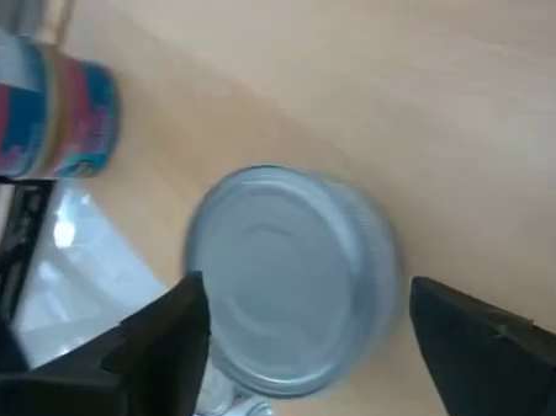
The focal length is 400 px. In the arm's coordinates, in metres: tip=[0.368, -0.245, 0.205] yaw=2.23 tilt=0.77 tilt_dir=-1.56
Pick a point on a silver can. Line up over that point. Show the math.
Silver can: at (291, 296)
Where the gripper would land: (339, 288)
Offset right in the image ≈ -0.016 m
Offset up in the image ≈ -0.003 m
Image right, in the arm's axes = (cos(yaw), sin(yaw)) = (cos(2.23), sin(2.23)) = (-0.612, 0.790)
Image up, in the arm's axes = (-sin(yaw), cos(yaw)) = (-0.790, -0.612)
Move = offset right · image right + offset up · image up = -0.016 · (-0.612, 0.790) + (-0.003) · (-0.790, -0.612) = (0.012, -0.011) m
Goal = tip + move = (0.368, -0.245) + (0.012, -0.011) = (0.380, -0.256) m
Length of the move = √(0.012² + (-0.011)²) = 0.016 m
Already lined up (within 0.02 m)? 0.016 < 0.02, so yes
